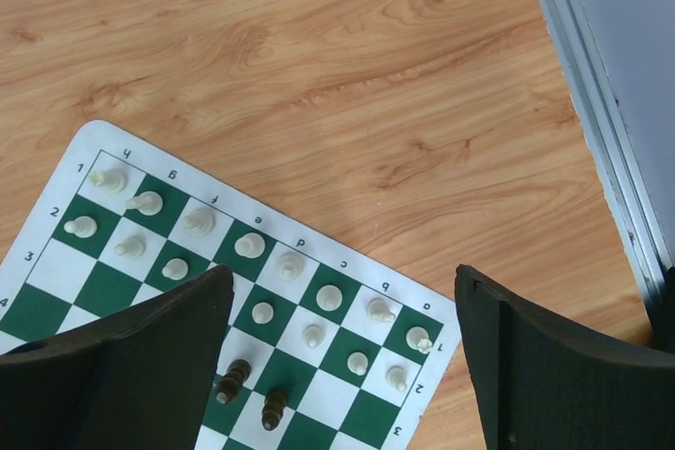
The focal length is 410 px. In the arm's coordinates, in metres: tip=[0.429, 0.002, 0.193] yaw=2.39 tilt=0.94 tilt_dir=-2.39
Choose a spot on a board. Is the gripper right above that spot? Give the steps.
Board: pixel (66, 281)
Going straight down, the gripper lands at: (333, 263)
Offset right in the image ≈ -0.198 m
Offset up in the image ≈ -0.014 m
Image right, in the arm's axes = (cos(yaw), sin(yaw)) = (cos(2.39), sin(2.39)) = (-0.731, 0.683)
Image up, in the arm's axes = (-sin(yaw), cos(yaw)) = (-0.683, -0.731)
Move = offset right · image right + offset up · image up = -0.198 · (-0.731, 0.683) + (-0.014) · (-0.683, -0.731) = (0.154, -0.125) m
New position = tip + move = (0.429, 0.002) + (0.154, -0.125) = (0.583, -0.123) m
Length of the move = √(0.154² + (-0.125)²) = 0.198 m
Lined up (within 0.02 m)? 0.198 ≥ 0.02, so no
